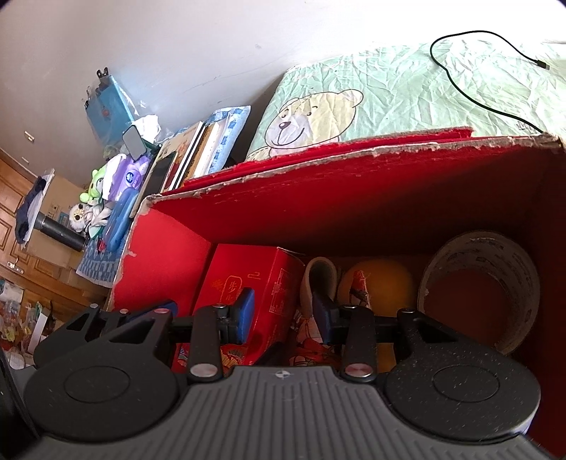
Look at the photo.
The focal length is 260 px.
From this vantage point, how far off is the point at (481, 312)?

approx. 15.4 cm

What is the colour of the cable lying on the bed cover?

The cable is black.

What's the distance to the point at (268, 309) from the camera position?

approx. 20.2 cm

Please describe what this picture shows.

A black gripper is positioned over an open red box containing a smaller red box, a roll of tape and other items, with a bed cover bearing a cartoon bear face behind it.

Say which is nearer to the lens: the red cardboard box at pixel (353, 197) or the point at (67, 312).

the red cardboard box at pixel (353, 197)

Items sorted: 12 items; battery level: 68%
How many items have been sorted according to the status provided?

12 items.

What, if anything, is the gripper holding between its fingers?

Nothing that can be clearly seen.

